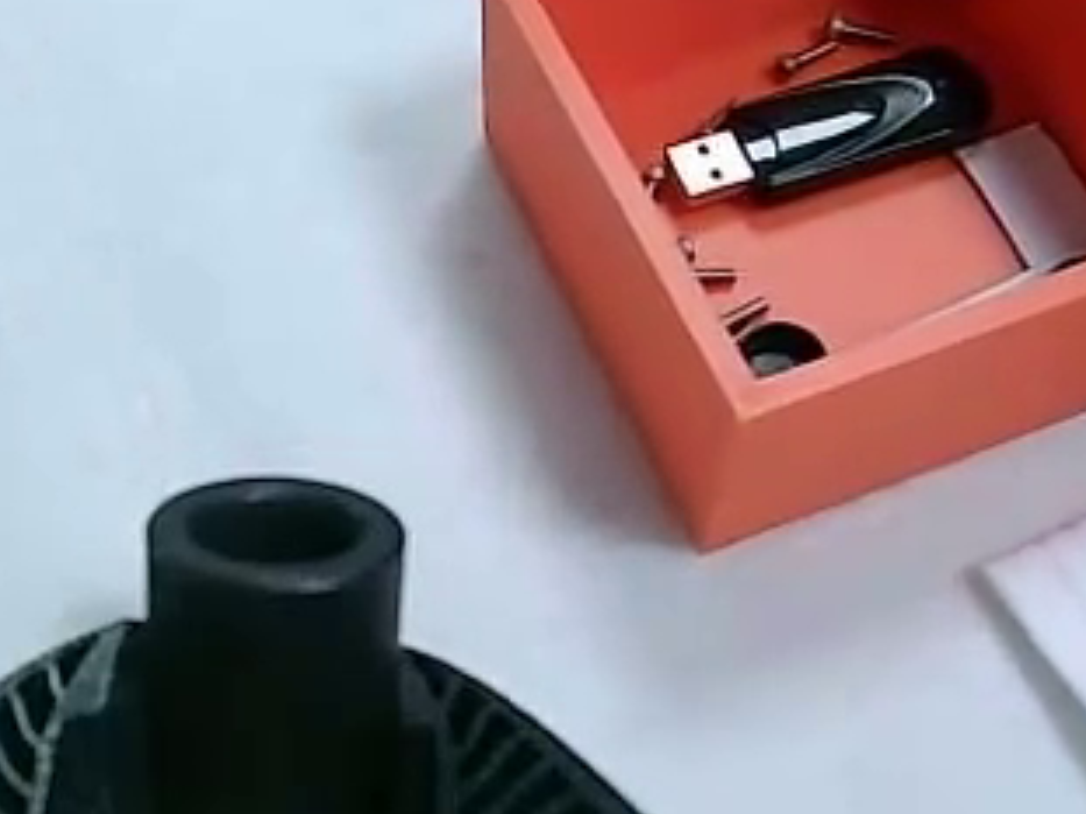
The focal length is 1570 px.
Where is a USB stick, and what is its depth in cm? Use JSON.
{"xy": [815, 141], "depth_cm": 29.1}
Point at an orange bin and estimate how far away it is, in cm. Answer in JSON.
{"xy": [916, 400], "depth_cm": 24.4}
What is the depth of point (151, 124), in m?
0.329
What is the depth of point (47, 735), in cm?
12.0
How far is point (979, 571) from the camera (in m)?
0.263
